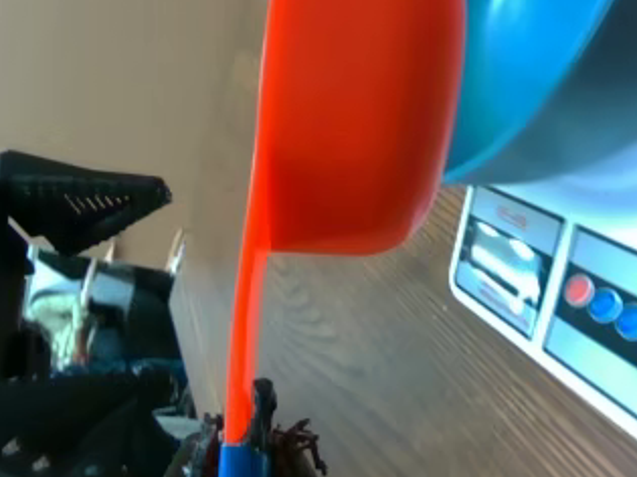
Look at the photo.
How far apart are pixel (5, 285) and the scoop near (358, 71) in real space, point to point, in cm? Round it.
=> 25 cm
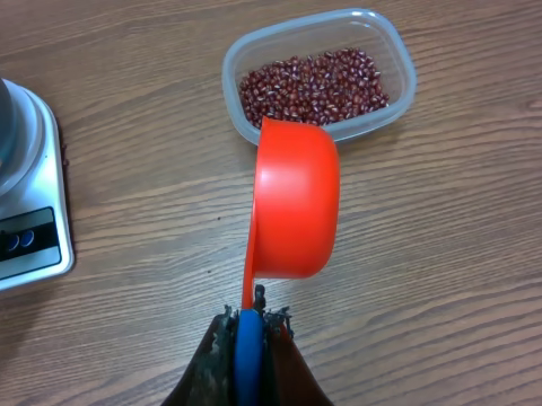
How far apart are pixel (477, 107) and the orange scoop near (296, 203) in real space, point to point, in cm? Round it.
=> 36 cm
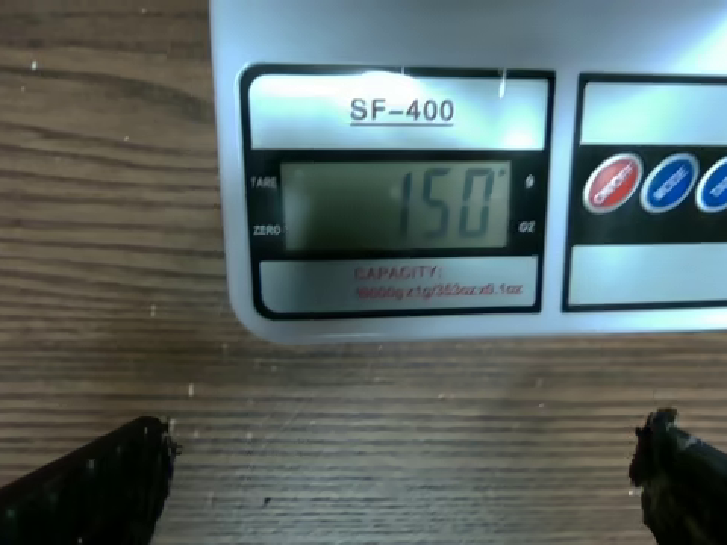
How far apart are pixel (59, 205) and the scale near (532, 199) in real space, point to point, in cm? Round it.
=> 12 cm
